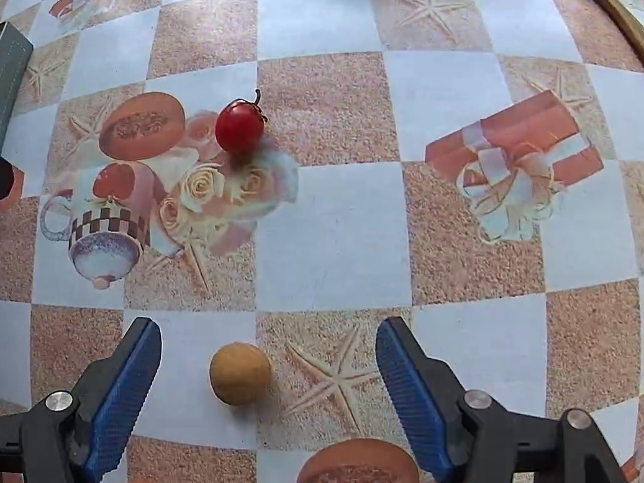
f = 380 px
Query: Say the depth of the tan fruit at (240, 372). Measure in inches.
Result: 5.3 in
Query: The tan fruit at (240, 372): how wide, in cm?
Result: 2.4 cm
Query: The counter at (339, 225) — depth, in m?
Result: 0.162 m
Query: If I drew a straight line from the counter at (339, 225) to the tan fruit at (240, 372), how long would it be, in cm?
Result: 7.4 cm
